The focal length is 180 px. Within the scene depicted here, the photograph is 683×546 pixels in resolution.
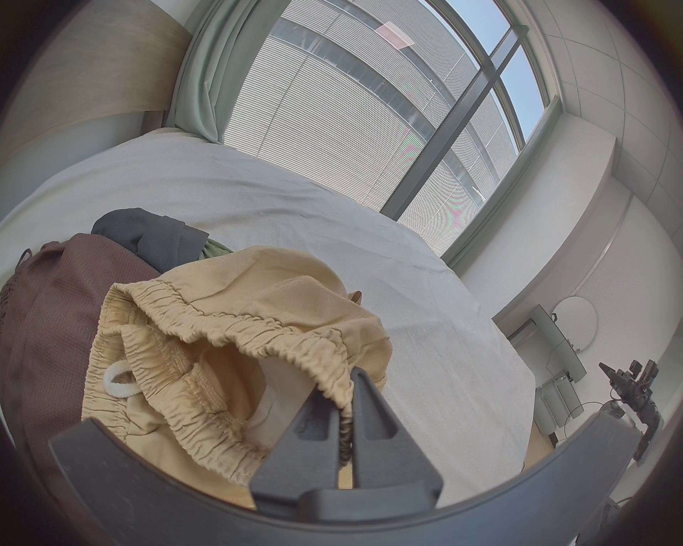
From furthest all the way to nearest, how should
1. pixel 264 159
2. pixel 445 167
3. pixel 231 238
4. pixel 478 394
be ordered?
pixel 445 167 → pixel 264 159 → pixel 478 394 → pixel 231 238

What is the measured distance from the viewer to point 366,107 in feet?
2.90

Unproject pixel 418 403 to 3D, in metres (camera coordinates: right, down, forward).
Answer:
(0.119, 0.202, 0.236)

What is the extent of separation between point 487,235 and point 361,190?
1537 mm

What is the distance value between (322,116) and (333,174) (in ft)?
1.24

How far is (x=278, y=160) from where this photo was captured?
94.5cm

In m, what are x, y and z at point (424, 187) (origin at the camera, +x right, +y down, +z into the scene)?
(0.677, -0.699, 1.331)

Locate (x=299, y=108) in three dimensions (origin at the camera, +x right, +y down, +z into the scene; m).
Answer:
(-0.227, -0.898, 0.780)

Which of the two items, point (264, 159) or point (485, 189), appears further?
point (485, 189)

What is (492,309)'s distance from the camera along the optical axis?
158.2 centimetres

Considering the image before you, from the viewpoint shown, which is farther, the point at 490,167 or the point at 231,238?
the point at 490,167

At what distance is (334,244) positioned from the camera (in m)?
0.48

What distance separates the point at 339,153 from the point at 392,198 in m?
0.59

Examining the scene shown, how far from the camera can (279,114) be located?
769 mm

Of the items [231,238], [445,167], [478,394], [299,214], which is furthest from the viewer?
[445,167]

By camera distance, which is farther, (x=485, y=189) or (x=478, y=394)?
(x=485, y=189)

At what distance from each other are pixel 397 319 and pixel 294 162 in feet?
3.48

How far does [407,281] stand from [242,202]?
50.9 centimetres

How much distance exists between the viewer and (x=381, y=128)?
101.1 cm

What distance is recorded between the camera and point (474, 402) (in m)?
0.29

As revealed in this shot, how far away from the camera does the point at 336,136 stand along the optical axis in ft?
3.17

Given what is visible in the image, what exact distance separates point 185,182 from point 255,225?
0.21 metres

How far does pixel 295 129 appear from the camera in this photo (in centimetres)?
85.9
